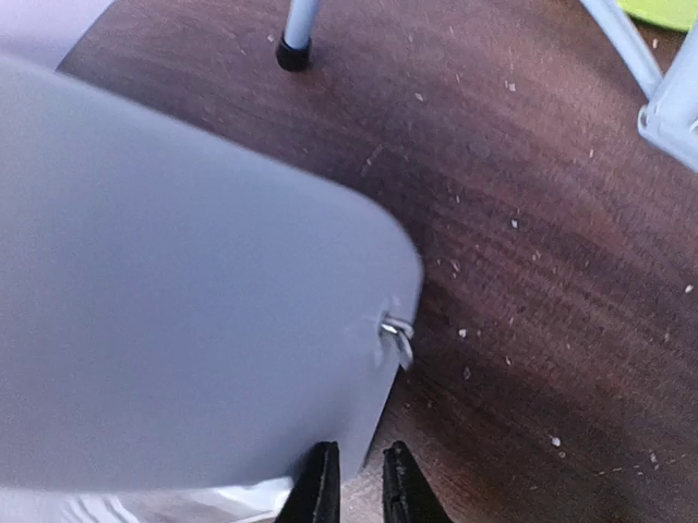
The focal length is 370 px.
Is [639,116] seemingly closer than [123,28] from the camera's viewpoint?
Yes

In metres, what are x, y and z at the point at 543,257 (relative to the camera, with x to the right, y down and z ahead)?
(0.079, -0.001, 0.140)

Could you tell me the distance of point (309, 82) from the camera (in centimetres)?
19.7

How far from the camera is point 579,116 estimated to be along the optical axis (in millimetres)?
150

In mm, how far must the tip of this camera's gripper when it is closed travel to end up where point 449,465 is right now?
60

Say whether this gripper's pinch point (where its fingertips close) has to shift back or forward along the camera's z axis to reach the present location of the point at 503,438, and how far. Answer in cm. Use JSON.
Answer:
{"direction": "forward", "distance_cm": 3.5}

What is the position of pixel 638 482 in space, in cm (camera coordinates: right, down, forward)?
(12.0, 9.4, 10.4)

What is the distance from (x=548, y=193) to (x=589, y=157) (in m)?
0.031

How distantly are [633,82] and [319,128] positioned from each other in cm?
17.7

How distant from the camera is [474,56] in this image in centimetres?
17.3

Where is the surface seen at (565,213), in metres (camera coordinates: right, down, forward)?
(0.091, -0.020, 0.142)

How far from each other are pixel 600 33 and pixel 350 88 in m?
0.156

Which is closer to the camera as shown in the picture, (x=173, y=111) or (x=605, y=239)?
(x=605, y=239)

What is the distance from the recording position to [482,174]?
0.513 feet

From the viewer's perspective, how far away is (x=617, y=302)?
12.7 cm

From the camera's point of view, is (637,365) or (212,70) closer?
(637,365)

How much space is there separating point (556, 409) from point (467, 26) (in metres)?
0.203

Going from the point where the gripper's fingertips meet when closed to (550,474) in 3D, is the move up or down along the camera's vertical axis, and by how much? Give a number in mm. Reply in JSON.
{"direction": "down", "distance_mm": 33}

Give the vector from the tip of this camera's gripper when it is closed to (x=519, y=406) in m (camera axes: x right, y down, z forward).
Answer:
(0.064, 0.004, 0.037)

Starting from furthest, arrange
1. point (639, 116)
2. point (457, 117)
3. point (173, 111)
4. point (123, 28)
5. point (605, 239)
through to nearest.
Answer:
1. point (123, 28)
2. point (173, 111)
3. point (457, 117)
4. point (605, 239)
5. point (639, 116)

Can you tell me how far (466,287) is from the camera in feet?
0.481

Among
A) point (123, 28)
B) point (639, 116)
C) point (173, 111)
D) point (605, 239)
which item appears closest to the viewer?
point (639, 116)

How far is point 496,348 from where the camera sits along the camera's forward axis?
0.137m

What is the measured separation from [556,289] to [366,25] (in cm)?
18.5

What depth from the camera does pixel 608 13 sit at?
0.087m

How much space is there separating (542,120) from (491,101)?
0.089 ft

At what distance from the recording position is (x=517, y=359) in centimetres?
13.4
